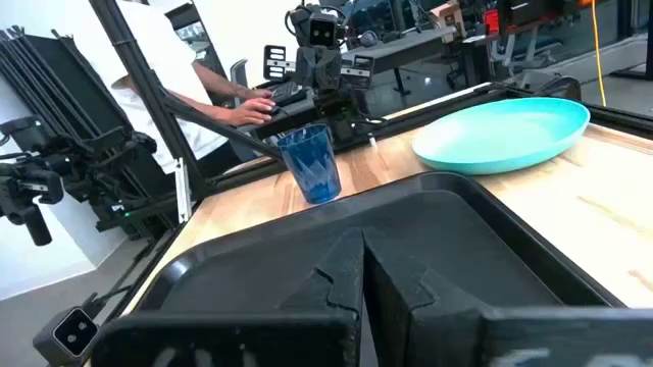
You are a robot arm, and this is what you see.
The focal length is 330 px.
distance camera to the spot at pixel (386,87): 343.7 cm
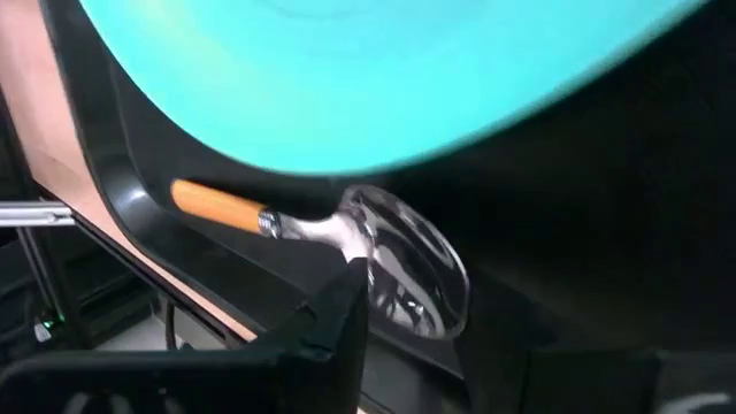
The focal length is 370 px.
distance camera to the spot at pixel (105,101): 22.9 cm
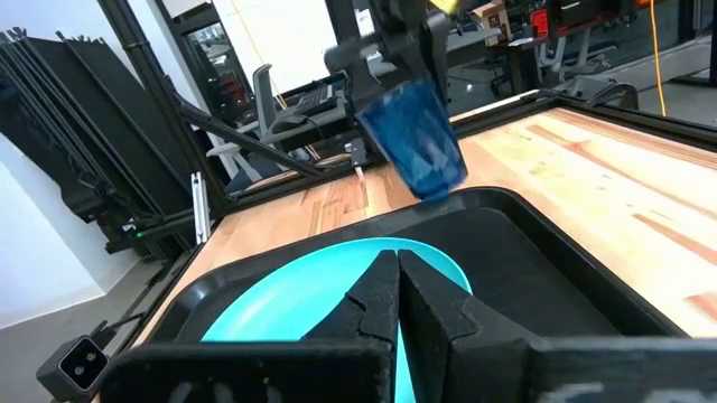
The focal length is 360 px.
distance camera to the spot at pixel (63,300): 265.2 cm
